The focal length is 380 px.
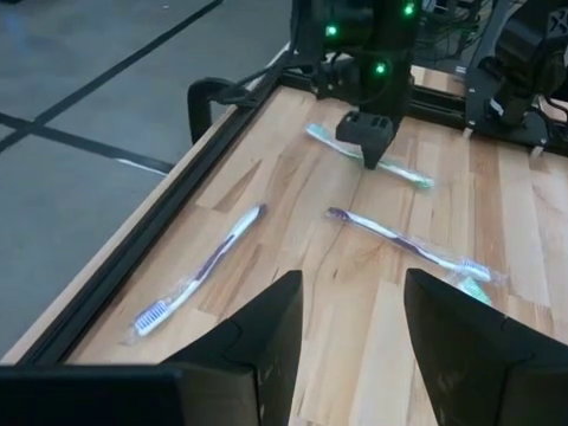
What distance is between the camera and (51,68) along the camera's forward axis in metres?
2.295

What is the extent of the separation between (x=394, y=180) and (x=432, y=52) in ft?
7.608

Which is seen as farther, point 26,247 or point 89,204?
point 89,204

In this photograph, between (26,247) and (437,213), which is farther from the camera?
(26,247)

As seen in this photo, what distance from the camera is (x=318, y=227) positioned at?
1.394 ft

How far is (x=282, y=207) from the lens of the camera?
44.4cm

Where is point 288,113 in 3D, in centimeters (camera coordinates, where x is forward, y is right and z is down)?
(58.0, 0.8, -15.0)

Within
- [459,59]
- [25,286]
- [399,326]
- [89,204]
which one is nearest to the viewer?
[399,326]

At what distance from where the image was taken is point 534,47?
1.468ft

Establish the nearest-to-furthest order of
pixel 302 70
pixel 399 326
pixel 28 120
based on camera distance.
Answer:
pixel 399 326
pixel 302 70
pixel 28 120

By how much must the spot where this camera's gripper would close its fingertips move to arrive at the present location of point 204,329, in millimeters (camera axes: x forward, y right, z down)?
(232, -90, 81)

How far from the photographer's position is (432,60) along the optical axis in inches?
91.47

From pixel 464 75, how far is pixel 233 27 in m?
2.497

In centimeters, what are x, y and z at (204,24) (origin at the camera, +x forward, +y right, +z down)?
(281.3, -56.3, -135.2)

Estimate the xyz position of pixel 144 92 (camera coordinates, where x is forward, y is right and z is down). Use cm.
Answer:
(216.4, -74.7, -65.2)

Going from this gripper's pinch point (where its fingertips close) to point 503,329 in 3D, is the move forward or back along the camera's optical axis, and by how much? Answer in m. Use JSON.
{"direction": "back", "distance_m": 0.042}

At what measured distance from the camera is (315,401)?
29.9cm

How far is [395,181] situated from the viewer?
484mm

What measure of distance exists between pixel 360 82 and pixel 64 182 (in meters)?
1.597

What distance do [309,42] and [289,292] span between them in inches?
12.67

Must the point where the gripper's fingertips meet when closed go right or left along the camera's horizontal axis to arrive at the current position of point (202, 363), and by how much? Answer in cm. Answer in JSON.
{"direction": "left", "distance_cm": 3.3}

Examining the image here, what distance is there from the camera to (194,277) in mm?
371

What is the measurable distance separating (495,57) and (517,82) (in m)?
0.048

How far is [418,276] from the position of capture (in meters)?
0.097

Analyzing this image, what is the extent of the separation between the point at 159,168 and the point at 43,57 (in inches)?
49.83

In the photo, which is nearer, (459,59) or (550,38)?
(550,38)

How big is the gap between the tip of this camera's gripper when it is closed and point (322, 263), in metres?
0.287
